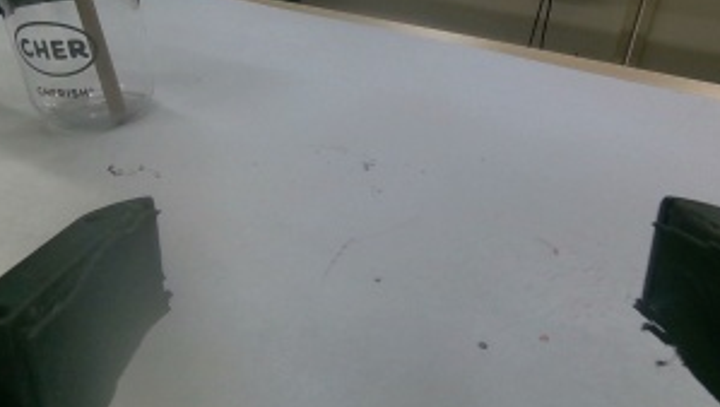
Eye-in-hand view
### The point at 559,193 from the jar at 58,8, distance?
roughly 0.269 m

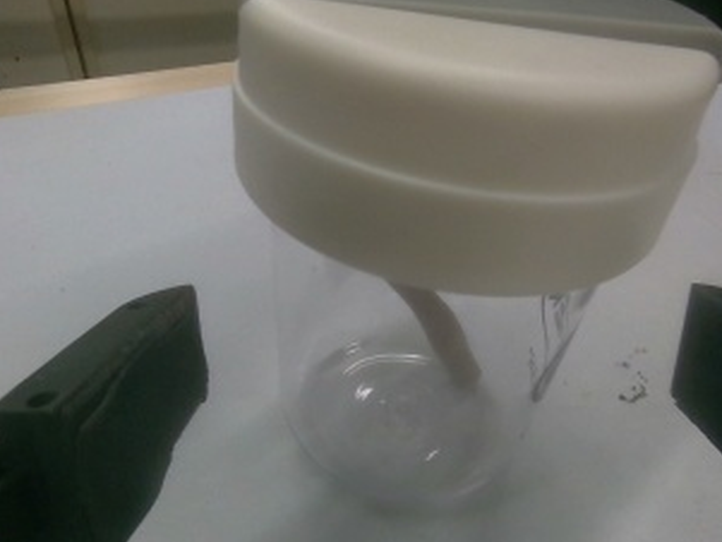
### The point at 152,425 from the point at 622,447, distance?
roughly 0.141 m

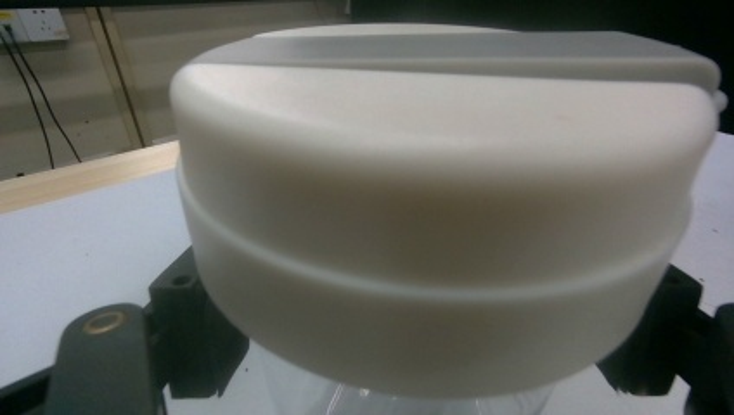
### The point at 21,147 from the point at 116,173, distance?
roughly 1.053 m

